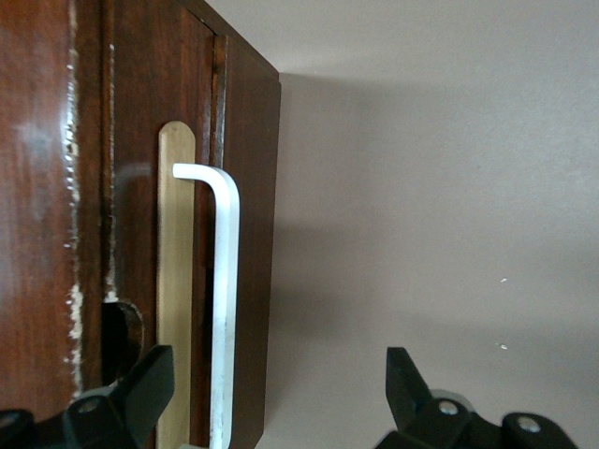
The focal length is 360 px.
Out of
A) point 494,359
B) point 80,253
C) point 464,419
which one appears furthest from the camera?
point 494,359

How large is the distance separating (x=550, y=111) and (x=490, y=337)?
18.0 centimetres

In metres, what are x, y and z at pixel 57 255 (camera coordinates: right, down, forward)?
(-0.090, 0.010, 0.133)

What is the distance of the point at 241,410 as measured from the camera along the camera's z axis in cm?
28.6

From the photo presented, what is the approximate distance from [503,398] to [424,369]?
65 mm

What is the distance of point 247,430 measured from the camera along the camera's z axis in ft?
1.004

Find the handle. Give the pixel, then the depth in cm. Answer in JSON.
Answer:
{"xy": [225, 281], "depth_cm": 17.9}

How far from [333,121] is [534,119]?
15.4cm

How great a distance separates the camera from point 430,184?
29.5cm

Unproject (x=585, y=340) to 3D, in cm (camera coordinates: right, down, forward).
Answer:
(21.6, 8.6, 27.5)

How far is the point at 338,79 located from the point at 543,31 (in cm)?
15.4

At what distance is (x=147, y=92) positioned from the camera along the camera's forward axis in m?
0.158

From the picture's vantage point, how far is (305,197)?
12.80 inches

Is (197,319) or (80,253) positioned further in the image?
(197,319)

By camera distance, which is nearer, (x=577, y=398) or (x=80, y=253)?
(x=80, y=253)

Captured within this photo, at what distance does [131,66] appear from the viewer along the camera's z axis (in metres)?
0.147

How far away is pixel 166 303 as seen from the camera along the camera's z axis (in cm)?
18.2

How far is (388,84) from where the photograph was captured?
0.297 m
